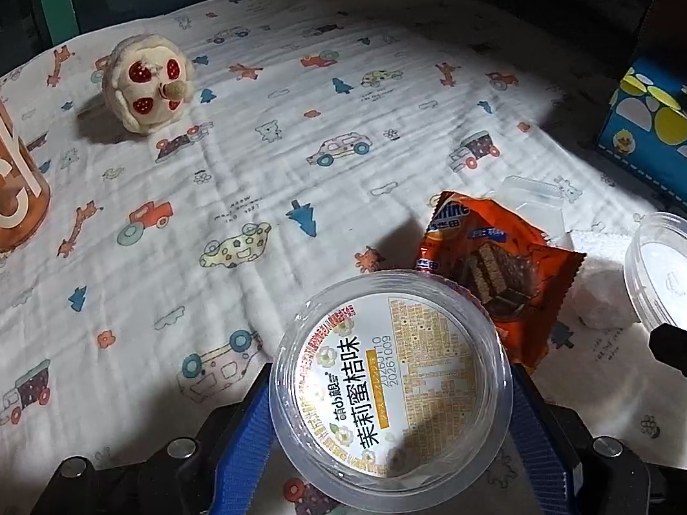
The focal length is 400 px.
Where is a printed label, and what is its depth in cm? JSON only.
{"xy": [386, 388], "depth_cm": 11.5}
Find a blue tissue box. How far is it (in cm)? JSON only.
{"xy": [655, 148], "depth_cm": 28.8}
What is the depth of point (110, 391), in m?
0.17
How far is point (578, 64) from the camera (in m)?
0.46
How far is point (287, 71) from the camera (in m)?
0.36
